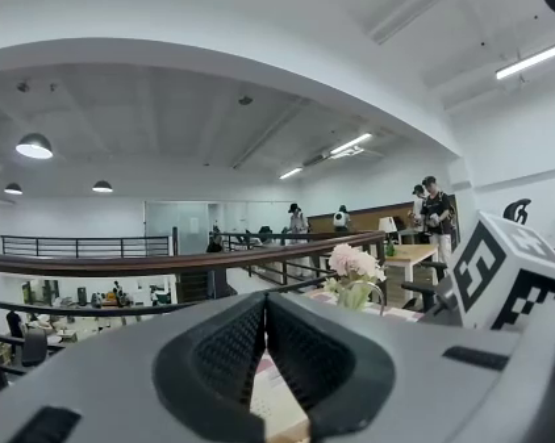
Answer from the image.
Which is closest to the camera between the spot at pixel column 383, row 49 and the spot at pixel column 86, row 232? the spot at pixel column 383, row 49
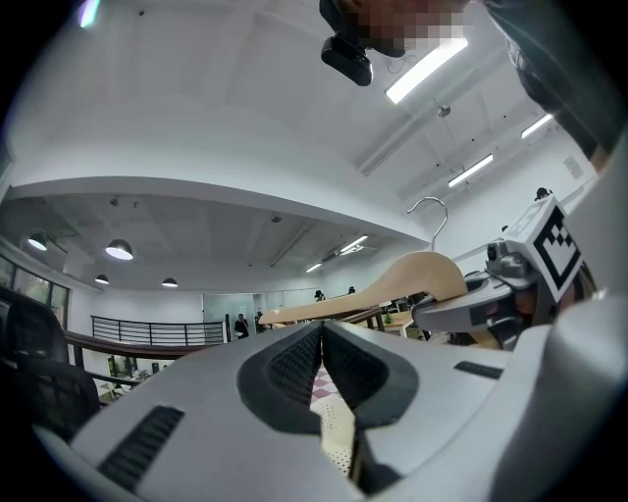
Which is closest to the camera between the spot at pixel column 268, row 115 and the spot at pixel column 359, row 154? the spot at pixel column 268, row 115
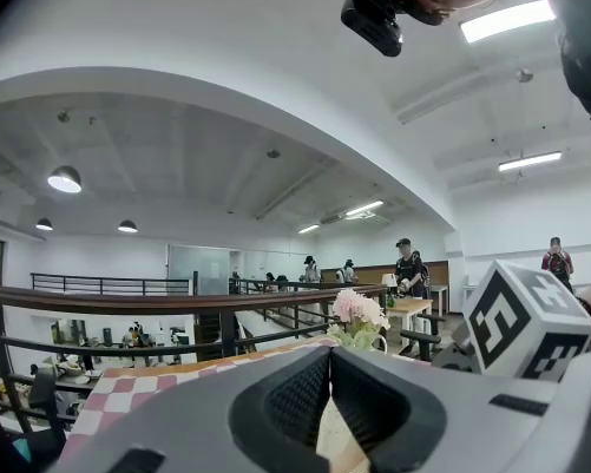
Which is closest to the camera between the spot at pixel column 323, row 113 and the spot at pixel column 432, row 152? the spot at pixel column 323, row 113
